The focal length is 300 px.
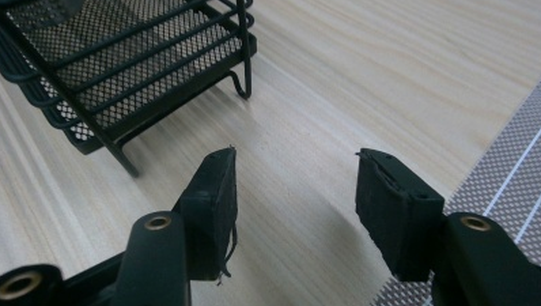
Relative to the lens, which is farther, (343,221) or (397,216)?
(343,221)

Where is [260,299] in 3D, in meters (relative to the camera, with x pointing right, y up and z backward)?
(-0.003, -0.051, -0.102)

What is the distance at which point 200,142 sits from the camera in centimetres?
13.7

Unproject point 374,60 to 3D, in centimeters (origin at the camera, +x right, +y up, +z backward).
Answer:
(5.8, 5.2, -16.4)

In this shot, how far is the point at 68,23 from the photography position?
0.598ft

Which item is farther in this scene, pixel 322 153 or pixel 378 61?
pixel 378 61

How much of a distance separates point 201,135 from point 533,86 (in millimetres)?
172

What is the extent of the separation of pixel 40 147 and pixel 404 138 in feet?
0.552

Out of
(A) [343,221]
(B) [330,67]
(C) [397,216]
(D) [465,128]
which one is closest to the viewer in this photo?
(C) [397,216]

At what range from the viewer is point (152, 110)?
0.109 meters

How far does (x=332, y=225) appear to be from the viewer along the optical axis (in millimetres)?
115

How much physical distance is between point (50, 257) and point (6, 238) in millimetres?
21

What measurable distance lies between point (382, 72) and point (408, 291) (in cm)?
10.8

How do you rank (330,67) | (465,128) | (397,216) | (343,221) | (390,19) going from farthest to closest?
(390,19), (330,67), (465,128), (343,221), (397,216)

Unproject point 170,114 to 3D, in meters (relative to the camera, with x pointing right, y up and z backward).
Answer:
(-0.049, 0.019, -0.145)

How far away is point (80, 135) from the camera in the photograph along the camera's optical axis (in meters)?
0.099

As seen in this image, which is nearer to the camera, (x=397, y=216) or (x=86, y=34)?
(x=397, y=216)

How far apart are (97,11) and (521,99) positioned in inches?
9.86

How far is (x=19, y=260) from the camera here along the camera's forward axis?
0.110 metres

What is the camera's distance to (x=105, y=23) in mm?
182

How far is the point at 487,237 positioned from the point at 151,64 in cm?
16.1

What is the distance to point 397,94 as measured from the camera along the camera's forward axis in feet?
0.494

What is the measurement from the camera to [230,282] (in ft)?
0.345
